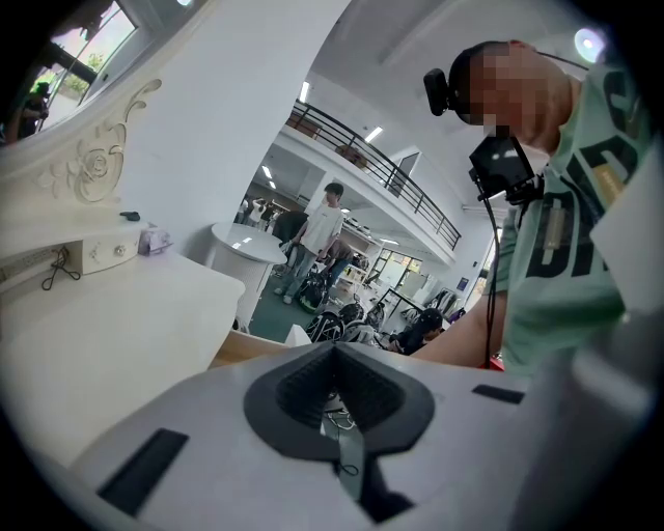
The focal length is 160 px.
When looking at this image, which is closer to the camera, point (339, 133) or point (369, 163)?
point (339, 133)

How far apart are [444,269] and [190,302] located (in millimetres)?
7064

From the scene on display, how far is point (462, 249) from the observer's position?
511.7 centimetres

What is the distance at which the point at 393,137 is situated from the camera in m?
3.86

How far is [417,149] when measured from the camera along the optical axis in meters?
3.90

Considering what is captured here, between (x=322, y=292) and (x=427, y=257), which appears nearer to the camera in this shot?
(x=322, y=292)

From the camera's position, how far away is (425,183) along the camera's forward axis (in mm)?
4169

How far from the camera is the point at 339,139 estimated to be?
3.19m

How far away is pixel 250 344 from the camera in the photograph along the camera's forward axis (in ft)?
1.15

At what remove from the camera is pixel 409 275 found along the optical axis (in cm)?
592.4

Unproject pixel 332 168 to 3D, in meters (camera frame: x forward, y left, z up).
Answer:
(3.138, -0.006, 2.154)

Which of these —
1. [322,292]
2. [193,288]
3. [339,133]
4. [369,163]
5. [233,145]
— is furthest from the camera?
[369,163]

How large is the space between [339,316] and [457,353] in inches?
53.73

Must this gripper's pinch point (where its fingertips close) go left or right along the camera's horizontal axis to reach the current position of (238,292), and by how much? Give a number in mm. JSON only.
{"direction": "left", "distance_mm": 277}

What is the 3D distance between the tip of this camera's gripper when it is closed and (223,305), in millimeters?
345

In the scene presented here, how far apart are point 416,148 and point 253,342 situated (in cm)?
596.5

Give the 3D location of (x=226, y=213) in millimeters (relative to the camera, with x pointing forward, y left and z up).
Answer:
(1158, 904, 452)

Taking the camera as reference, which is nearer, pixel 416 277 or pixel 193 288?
pixel 193 288

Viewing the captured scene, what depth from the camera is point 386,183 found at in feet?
12.27

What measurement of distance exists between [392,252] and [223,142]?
6431 millimetres

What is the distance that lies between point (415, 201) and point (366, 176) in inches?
67.20

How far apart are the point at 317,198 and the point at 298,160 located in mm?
1131

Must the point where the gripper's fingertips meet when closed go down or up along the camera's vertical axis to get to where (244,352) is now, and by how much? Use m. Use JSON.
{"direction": "down", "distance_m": 0.174}

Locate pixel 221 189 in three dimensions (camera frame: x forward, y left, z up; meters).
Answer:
(0.857, 0.738, 0.512)

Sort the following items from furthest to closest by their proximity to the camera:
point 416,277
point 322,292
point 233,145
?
point 416,277
point 322,292
point 233,145

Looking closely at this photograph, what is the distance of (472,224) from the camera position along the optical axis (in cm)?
487.7

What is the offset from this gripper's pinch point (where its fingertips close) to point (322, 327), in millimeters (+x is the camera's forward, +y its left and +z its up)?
(1316, 104, -531)
